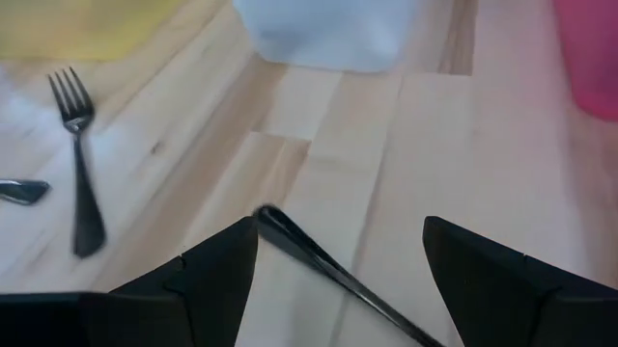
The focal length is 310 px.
1. How long would a straight line from the dark fork handle near (319, 260) to the spot at pixel (265, 324) be?
A. 116 millimeters
B. 36 millimeters
C. 211 millimeters
D. 64 millimeters
B
2. Between the spot at pixel (529, 166) and the spot at pixel (176, 185), which is nearer the lens?
A. the spot at pixel (176, 185)
B. the spot at pixel (529, 166)
B
3. Looking at this photo, is the dark fork handle near (319, 260) or the spot at pixel (209, 217) farther from where the picture was taken?
A. the dark fork handle near (319, 260)
B. the spot at pixel (209, 217)
B
4. How far back from the lens is the spot at pixel (265, 324)?
A. 132 millimeters
B. 259 millimeters
A
5. Can you tell how far the spot at pixel (388, 171) is from the camera?
A. 171 millimeters
B. 780 millimeters
C. 365 millimeters
D. 80 millimeters
A
